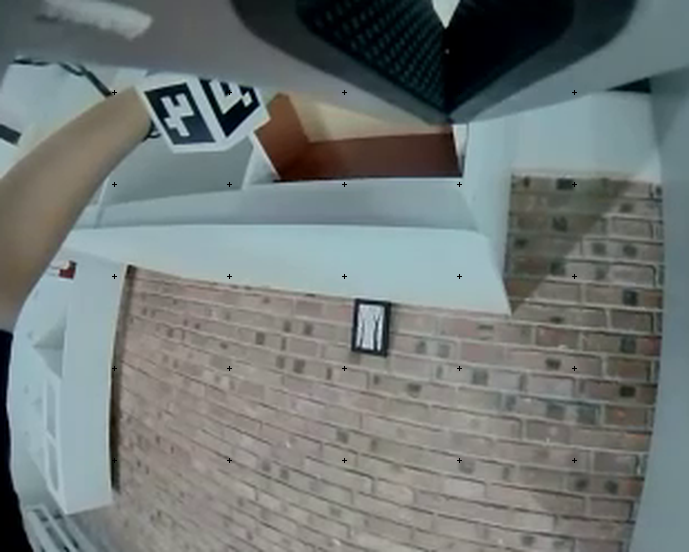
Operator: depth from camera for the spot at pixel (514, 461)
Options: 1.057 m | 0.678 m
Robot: 0.678 m
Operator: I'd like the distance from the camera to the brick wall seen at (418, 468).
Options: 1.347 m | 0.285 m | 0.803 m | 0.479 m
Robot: 0.803 m
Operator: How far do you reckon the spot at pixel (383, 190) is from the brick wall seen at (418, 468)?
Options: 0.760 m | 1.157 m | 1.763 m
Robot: 0.760 m
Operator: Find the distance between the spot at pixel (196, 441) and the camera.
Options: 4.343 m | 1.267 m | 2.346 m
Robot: 1.267 m
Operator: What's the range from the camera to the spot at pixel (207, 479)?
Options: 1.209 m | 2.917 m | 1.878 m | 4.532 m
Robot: 1.209 m
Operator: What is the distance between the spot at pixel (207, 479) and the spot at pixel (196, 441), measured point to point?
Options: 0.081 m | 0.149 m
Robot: 0.149 m
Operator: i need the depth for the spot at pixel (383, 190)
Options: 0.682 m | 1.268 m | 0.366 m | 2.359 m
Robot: 0.366 m
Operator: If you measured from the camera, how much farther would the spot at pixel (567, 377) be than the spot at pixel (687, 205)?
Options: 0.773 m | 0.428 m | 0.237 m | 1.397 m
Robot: 0.237 m
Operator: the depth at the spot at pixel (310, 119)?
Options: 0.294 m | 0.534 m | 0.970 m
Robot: 0.534 m
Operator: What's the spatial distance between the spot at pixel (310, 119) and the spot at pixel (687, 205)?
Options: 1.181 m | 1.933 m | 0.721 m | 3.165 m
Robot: 0.721 m
